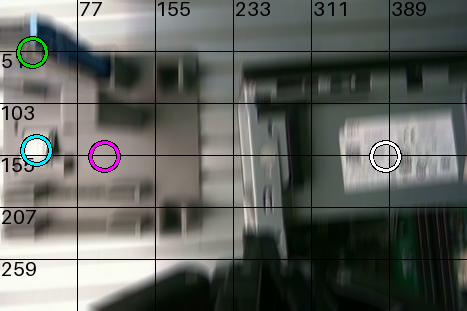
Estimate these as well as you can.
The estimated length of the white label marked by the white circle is 3 in.
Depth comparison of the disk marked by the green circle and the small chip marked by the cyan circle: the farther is the small chip.
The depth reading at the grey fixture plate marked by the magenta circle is 14 in.
